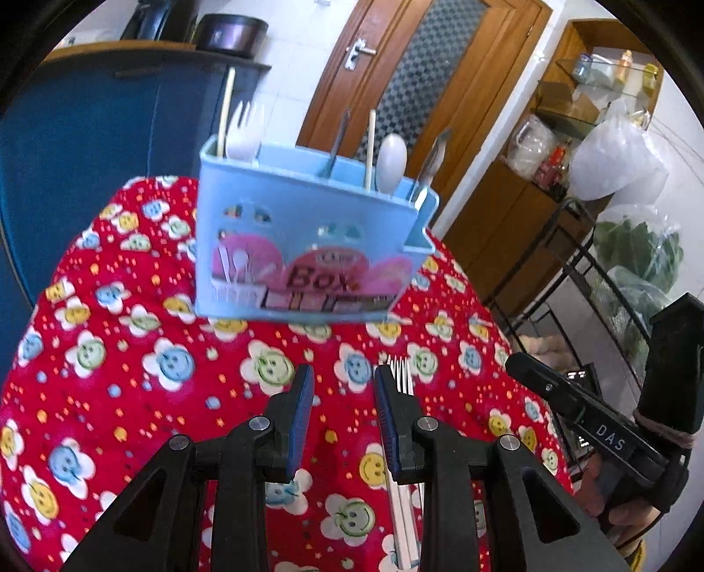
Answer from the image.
| deeper of the point at (463, 280) and the point at (502, 99) | the point at (502, 99) |
| range to the point at (113, 334) | 0.150 metres |
| depth to the point at (188, 243) | 0.261 metres |
| Distance (the point at (188, 243), the point at (463, 280)) | 0.410 metres |
| camera range to the point at (372, 239) | 0.185 metres |
| the point at (113, 334) to the point at (163, 348) dist | 0.048 metres |
| estimated 3D distance, the point at (502, 99) to the point at (399, 100) | 0.551 metres |
